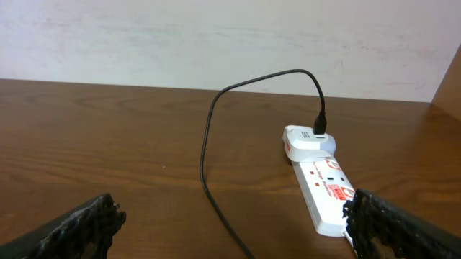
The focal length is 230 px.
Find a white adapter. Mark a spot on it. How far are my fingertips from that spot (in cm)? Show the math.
Where the fingertips would meet: at (227, 214), depth ≈ 9.5 cm
White adapter: at (327, 189), depth ≈ 29.5 cm
Ahead = object depth - fingertip depth = 29.5 - 9.5 = 20.0 cm
Right of the fingertips ≈ 12.6 cm
Down from the fingertips ≈ 4.3 cm
Total distance = sqrt(ahead^2 + right^2 + down^2) = sqrt(20.0^2 + 12.6^2 + 4.3^2) = 24.0 cm
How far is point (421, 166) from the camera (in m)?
0.38
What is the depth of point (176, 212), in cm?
28.1
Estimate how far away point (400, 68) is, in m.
0.58
